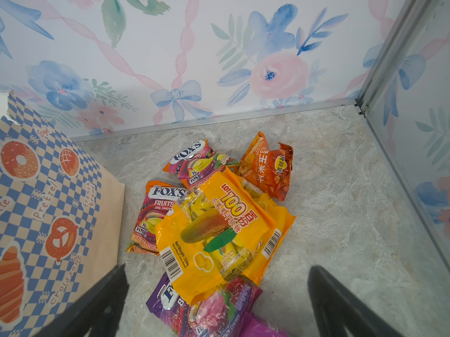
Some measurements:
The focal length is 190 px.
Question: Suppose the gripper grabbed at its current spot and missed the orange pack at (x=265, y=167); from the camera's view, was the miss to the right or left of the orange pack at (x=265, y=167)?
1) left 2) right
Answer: 1

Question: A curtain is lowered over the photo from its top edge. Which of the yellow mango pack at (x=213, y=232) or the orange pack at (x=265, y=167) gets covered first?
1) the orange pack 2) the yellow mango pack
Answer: 1

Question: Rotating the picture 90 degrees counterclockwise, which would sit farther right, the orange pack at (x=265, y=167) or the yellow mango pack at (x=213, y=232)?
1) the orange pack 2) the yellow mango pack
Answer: 2

